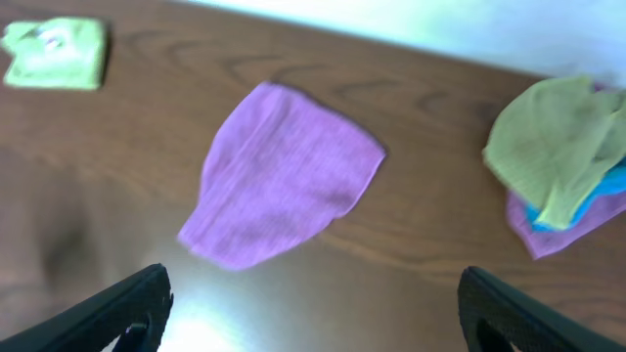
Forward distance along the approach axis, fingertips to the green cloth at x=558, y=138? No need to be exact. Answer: 12 in
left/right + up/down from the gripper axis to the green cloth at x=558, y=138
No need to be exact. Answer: 12 in to the right / 2 in down
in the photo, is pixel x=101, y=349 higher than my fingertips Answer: no
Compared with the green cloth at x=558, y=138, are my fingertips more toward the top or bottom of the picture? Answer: bottom
